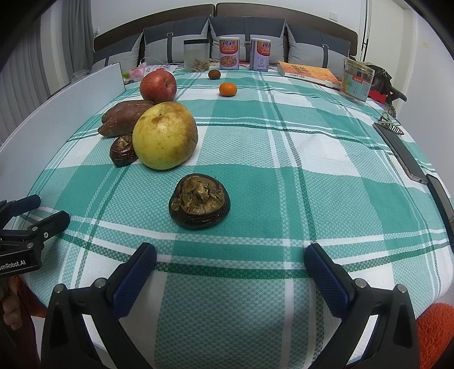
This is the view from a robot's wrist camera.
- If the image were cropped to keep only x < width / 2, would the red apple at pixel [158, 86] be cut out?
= no
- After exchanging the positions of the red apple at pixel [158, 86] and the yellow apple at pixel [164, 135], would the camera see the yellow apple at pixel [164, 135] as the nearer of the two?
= no
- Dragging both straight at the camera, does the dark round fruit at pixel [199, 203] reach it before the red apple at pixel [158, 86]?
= yes
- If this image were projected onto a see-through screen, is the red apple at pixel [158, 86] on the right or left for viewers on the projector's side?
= left
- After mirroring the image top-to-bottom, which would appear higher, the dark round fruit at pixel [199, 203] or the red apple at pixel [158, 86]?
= the dark round fruit
